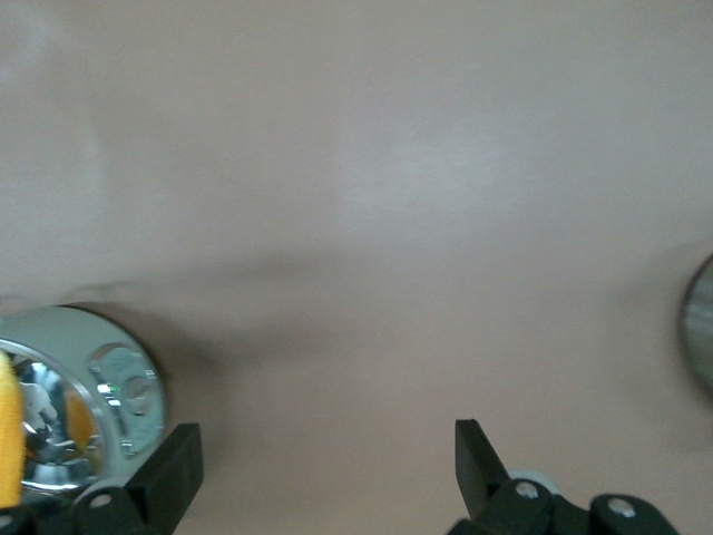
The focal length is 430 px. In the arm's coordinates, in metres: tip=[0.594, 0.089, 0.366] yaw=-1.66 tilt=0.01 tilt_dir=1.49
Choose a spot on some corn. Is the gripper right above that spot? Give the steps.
Corn: at (11, 395)
Where the gripper would land: (351, 283)
Error right in the picture ≈ -0.324 m
Error up in the picture ≈ -0.085 m
Picture right, in the arm's axes = (cos(yaw), sin(yaw)) = (cos(-1.66), sin(-1.66)) = (-0.089, -0.996)
Picture up, in the arm's axes = (-sin(yaw), cos(yaw)) = (0.996, -0.089)
Move = error right × picture right + error up × picture up = -0.324 × (-0.089, -0.996) + (-0.085) × (0.996, -0.089) = (-0.056, 0.330) m
Target = tip + move = (0.594, 0.089) + (-0.056, 0.330) = (0.538, 0.419) m
Length of the move = √((-0.056)² + 0.330²) = 0.335 m
Lined up (within 0.02 m)? 0.335 ≥ 0.02, so no
